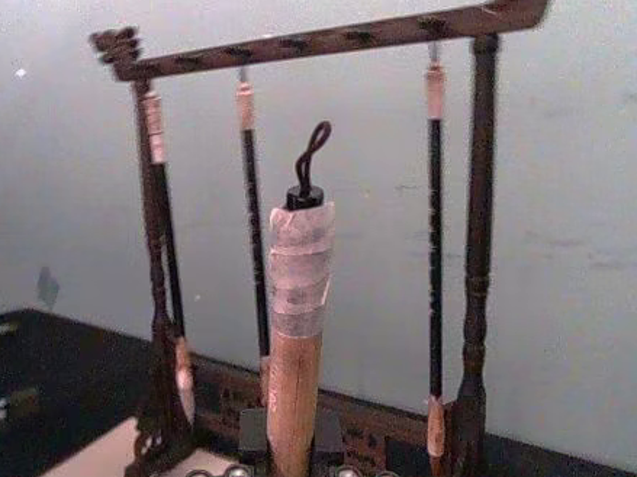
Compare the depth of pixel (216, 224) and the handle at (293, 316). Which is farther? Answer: pixel (216, 224)
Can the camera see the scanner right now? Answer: nope
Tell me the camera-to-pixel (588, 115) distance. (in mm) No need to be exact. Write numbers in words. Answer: four hundred twenty-seven millimetres
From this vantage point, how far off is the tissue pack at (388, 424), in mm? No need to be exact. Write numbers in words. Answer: tissue pack not visible
